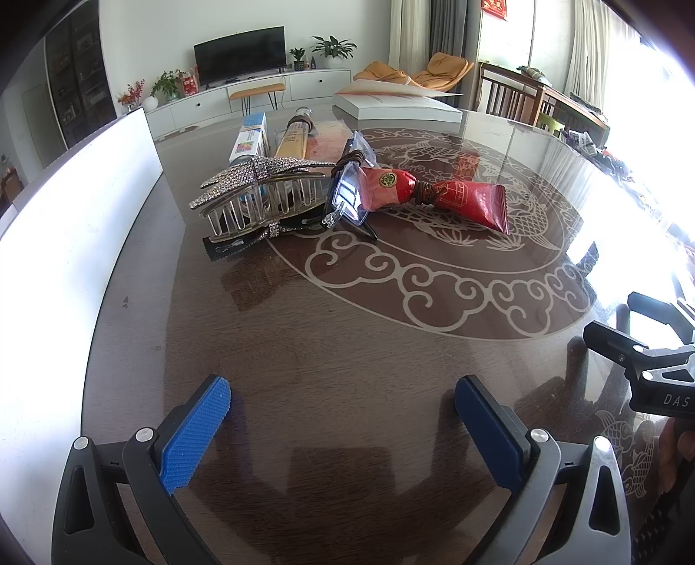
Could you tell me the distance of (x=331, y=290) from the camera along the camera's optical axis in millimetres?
149

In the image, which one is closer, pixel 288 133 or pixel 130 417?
pixel 130 417

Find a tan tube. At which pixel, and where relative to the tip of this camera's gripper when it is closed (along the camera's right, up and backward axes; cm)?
(293,137), offset (-4.7, 20.1, -10.1)

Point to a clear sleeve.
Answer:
(348, 191)

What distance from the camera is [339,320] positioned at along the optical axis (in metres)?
0.137

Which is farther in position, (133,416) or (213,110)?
(213,110)

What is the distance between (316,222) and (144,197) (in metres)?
0.217

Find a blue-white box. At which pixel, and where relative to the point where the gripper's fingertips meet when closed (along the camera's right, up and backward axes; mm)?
(250, 139), offset (-79, 176, -63)

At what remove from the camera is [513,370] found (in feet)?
0.385

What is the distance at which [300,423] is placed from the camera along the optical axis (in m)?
0.107

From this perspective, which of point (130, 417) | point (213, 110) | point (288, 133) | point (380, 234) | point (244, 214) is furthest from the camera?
point (213, 110)

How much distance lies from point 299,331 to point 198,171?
252 mm

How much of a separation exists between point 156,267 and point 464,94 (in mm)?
2813

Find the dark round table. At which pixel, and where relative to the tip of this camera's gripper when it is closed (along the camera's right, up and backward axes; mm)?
(348, 348), offset (4, 12, 3)

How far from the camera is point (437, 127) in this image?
1.117ft

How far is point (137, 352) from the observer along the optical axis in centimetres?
12.3

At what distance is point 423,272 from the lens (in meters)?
0.156

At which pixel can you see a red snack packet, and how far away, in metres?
(439, 194), 0.175 metres

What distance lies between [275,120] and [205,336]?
390 millimetres

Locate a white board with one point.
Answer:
[74,226]

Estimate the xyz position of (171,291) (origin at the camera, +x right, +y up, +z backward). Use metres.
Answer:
(-0.110, 0.007, -0.149)

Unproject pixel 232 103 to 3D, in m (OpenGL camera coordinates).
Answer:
(-1.047, 1.911, -1.908)

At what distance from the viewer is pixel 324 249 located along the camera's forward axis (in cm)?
16.8
